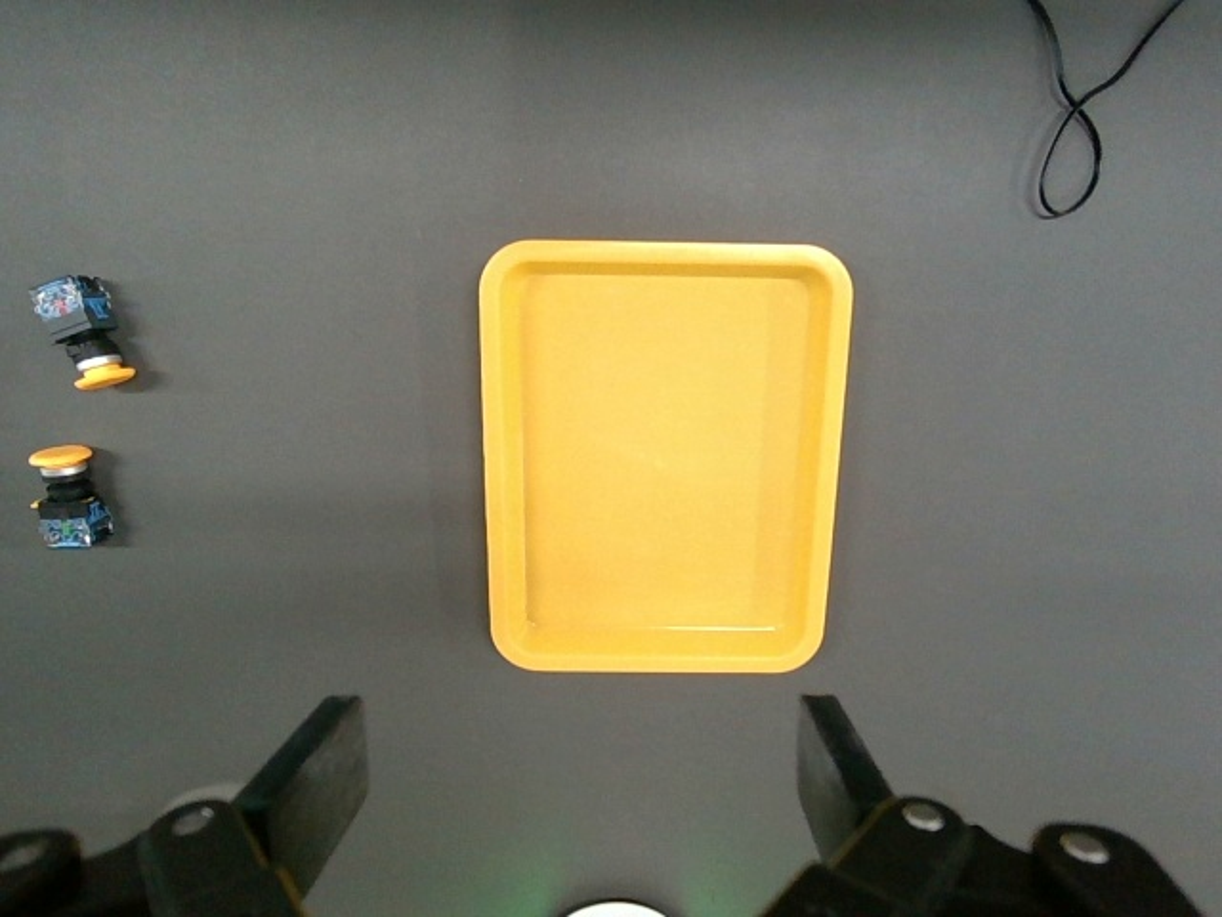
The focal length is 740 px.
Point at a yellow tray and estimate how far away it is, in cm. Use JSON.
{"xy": [663, 377], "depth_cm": 56.5}
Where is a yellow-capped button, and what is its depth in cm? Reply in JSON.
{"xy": [111, 373], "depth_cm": 54.6}
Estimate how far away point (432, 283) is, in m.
0.55
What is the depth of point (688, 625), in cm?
61.8
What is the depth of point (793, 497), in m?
0.59
